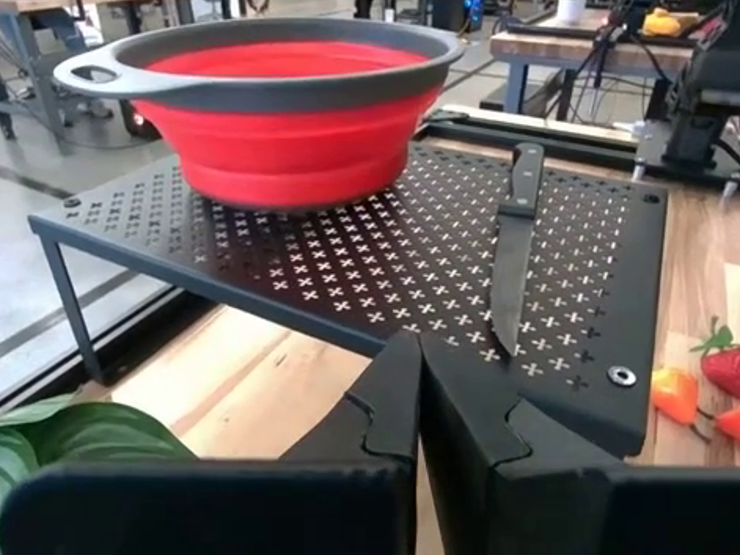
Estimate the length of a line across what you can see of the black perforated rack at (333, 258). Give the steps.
Actual size ≈ 32.1 cm
Edges: (32, 229), (656, 318)
Size in the image = √((656 − 32)² + (318 − 229)²) = 630 px
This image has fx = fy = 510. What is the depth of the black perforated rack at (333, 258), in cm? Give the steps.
Distance from the camera = focal length × actual size / size in the image = 510 × 32.1 / 630 = 26.0 cm
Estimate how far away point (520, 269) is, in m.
0.23
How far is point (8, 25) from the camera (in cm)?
279.8
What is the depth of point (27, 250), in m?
2.19
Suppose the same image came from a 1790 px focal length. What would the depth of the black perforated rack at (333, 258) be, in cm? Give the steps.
Distance from the camera = focal length × actual size / size in the image = 1790 × 32.1 / 630 = 91.2 cm
